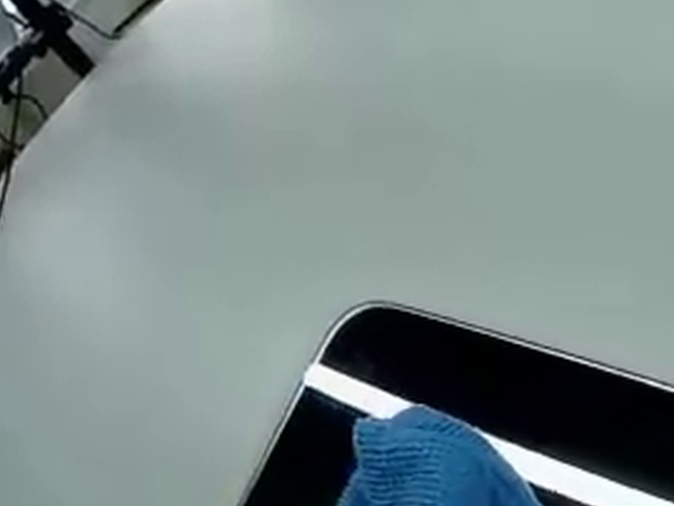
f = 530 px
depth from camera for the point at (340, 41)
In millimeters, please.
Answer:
332 millimeters
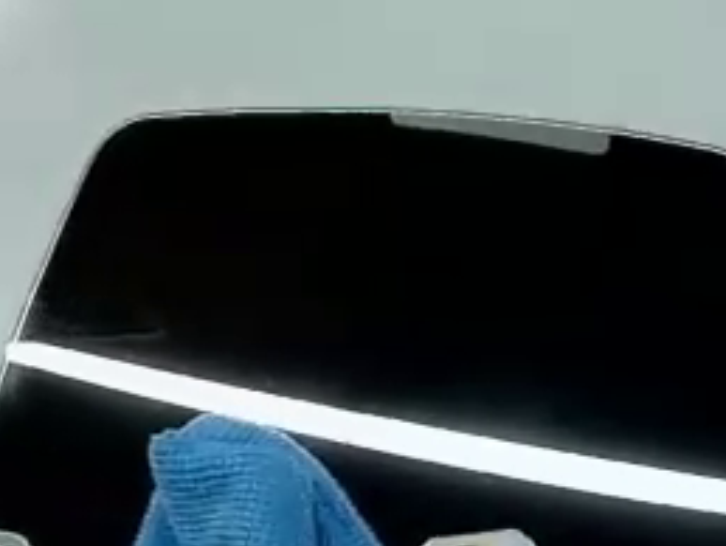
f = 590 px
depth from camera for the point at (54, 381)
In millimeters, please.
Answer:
164 millimeters
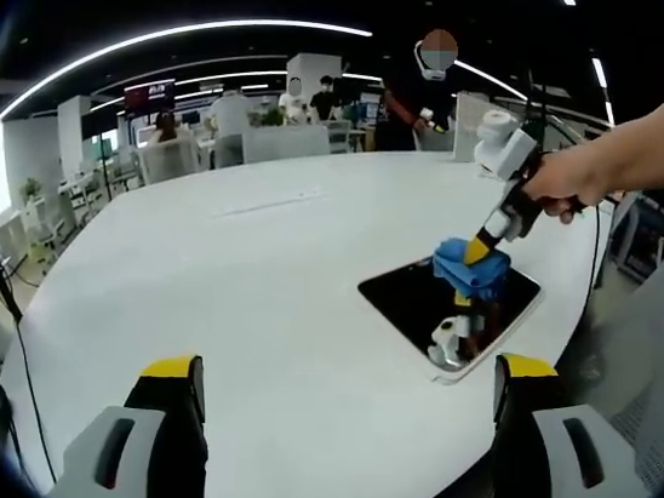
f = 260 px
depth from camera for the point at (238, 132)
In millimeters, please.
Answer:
2273 millimeters
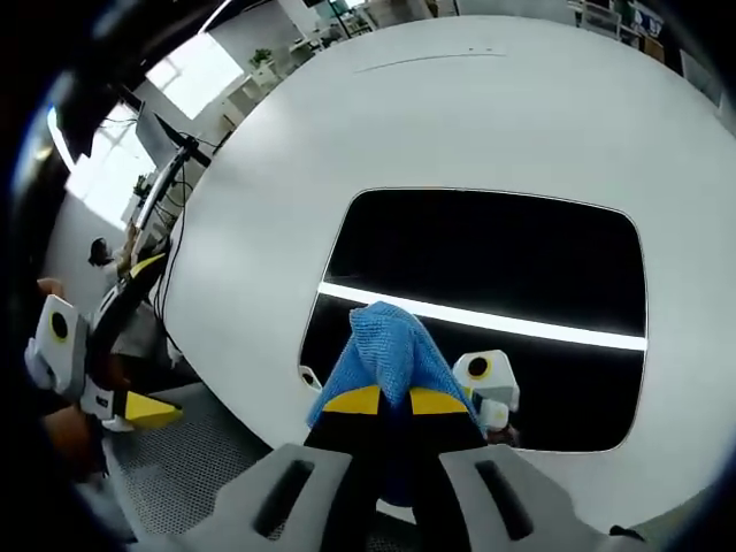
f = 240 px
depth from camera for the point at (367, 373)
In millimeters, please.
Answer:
109 millimeters
